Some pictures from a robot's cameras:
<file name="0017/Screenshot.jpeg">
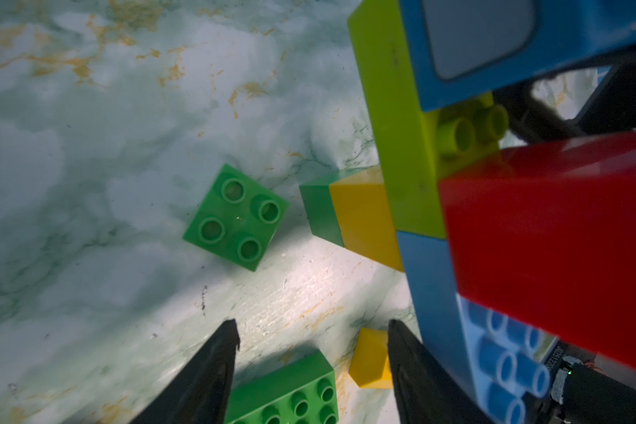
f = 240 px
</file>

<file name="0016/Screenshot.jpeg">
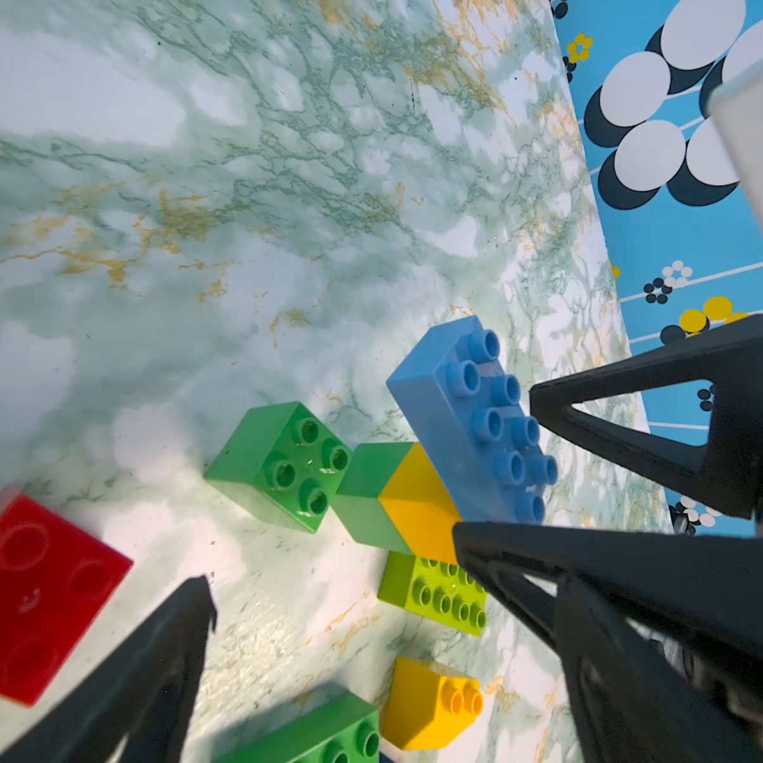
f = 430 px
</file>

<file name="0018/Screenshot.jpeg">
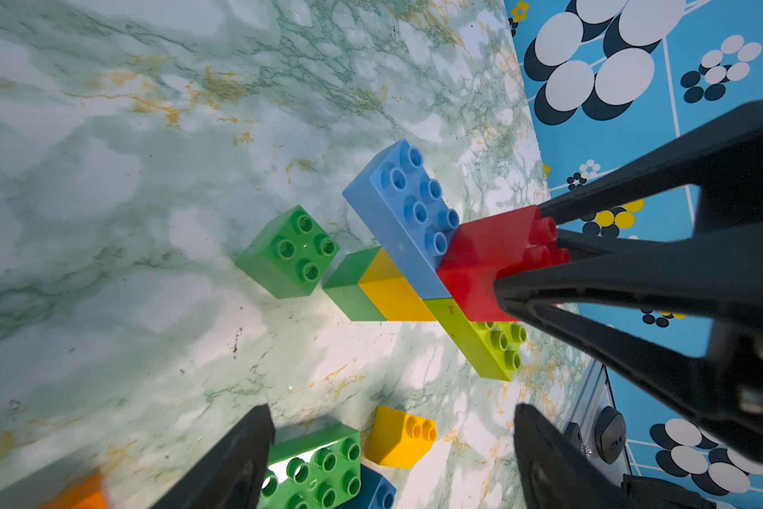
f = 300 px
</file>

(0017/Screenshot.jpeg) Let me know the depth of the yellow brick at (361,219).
9.8 cm
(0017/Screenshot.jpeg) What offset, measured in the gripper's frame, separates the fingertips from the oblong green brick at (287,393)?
left by 1.1 cm, down by 5.8 cm and forward by 0.8 cm
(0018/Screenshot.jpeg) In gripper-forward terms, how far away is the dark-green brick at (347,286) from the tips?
9.0 cm
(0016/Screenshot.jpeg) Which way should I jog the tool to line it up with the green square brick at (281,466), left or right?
left
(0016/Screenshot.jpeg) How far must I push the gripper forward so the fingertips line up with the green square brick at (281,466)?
5.0 cm
